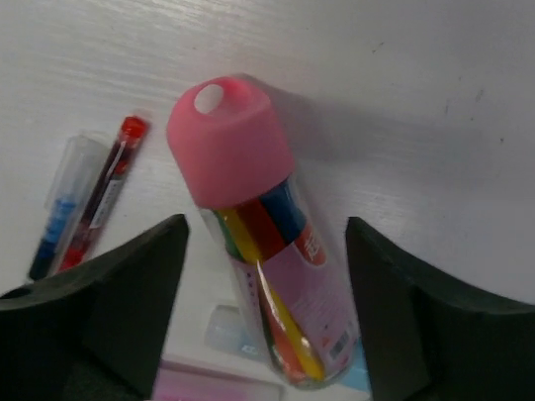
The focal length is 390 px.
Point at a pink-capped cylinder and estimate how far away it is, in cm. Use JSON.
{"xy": [227, 143], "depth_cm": 13.0}
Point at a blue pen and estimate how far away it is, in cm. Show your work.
Location: (85, 153)
Edges: (46, 202), (78, 215)
Apparent size = √((78 - 46)² + (215 - 202)²) = 35 px
Actual size ≈ 1.6 cm
Distance = focal length · actual size / apparent size = 390 · 1.6 / 35 = 17.8 cm
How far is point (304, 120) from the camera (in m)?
0.165
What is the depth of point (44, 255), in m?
0.195
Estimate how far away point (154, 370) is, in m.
0.114
